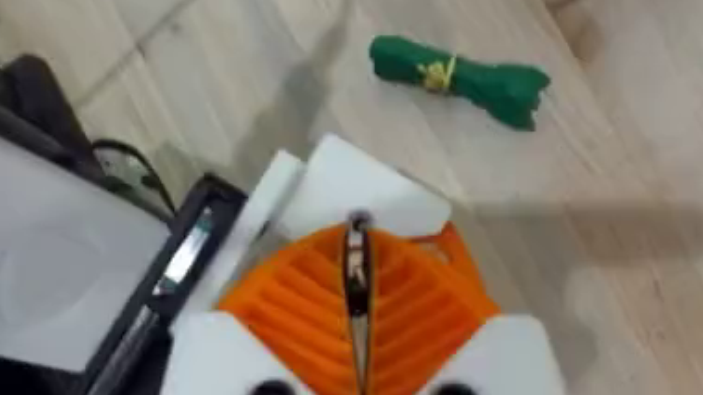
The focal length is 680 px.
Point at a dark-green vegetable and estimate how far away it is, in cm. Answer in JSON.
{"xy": [459, 76], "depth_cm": 37.9}
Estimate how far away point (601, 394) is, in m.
0.39
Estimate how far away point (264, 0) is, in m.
0.42
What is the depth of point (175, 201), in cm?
43.2
